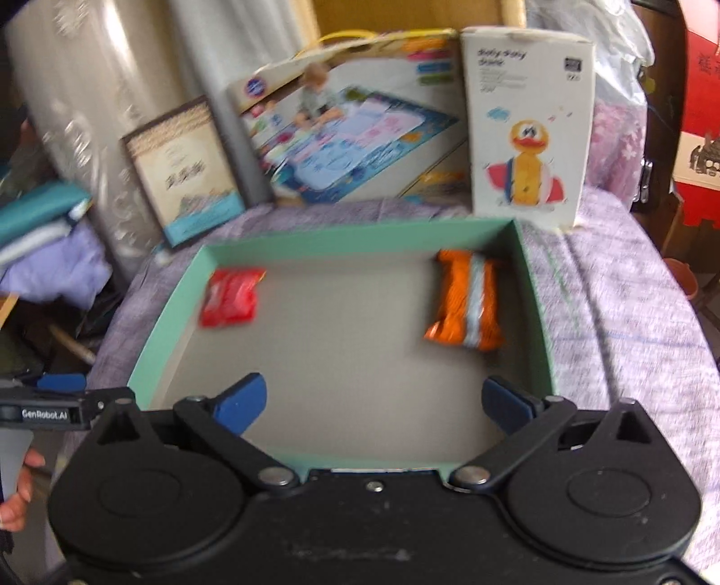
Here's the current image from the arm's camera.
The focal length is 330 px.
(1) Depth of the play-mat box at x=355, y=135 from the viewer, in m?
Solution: Roughly 0.415 m from the viewpoint.
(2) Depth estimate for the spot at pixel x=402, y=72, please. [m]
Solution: Somewhere near 0.342 m.
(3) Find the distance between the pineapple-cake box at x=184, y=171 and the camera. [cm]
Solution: I'd say 45.4 cm.
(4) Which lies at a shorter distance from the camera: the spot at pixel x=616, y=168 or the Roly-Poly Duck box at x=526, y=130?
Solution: It looks like the Roly-Poly Duck box at x=526, y=130 is nearer.
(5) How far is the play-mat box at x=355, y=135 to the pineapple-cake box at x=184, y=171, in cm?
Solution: It's about 28.4 cm.
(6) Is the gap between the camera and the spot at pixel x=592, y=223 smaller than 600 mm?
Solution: yes
